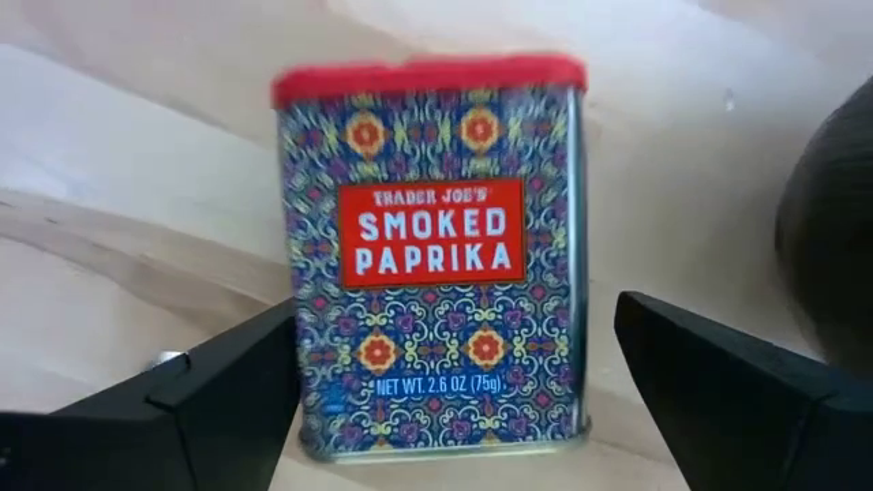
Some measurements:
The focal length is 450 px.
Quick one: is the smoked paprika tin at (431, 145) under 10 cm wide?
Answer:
yes
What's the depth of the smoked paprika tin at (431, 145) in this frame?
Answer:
roughly 81 mm
